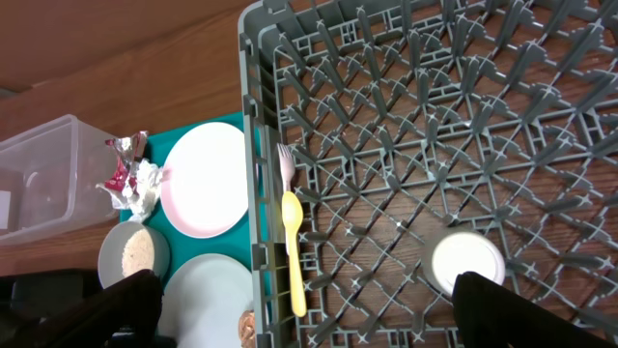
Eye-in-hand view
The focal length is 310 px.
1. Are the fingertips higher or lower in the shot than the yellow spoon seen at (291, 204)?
Lower.
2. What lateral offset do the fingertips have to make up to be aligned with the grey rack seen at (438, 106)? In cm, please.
Right by 16.6 cm.
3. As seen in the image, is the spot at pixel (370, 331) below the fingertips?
Yes.
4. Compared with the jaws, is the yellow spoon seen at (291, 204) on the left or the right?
Left.
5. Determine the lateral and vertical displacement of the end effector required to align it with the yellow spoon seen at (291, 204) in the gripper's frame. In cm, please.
Left by 2.1 cm, then down by 13.2 cm.
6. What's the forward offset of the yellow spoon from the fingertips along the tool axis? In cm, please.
27.6 cm.
